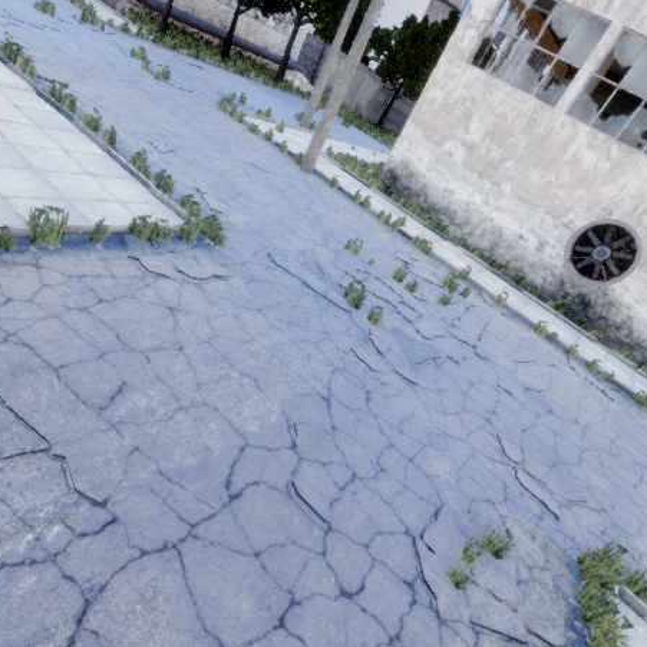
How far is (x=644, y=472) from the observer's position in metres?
9.49

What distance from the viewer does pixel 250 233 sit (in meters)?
10.3

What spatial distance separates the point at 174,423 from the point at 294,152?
16.2 metres

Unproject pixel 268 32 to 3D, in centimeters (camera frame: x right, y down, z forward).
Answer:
(-458, -2377, 4010)

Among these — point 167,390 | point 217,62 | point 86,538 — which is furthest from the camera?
point 217,62

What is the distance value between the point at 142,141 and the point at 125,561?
11.1 m

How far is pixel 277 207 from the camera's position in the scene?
12.6 m

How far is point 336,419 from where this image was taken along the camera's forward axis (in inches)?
248

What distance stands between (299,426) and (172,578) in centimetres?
244

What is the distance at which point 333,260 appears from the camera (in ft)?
37.0

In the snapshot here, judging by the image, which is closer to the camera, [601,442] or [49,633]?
[49,633]

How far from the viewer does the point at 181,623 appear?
3356mm

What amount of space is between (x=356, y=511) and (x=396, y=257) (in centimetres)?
942

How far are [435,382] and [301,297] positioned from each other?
2.98 m

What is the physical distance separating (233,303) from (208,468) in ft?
11.3

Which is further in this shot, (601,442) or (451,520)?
(601,442)

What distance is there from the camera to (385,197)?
1975cm

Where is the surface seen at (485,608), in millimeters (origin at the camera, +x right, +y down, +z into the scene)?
(1753, 3102, 4762)

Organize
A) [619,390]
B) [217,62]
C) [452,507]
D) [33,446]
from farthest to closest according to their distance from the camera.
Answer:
[217,62], [619,390], [452,507], [33,446]

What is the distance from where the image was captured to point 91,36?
1935cm

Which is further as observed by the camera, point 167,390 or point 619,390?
point 619,390

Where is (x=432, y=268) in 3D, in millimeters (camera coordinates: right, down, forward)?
(3366, -1632, 14586)

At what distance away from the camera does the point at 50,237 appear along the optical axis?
6682 mm
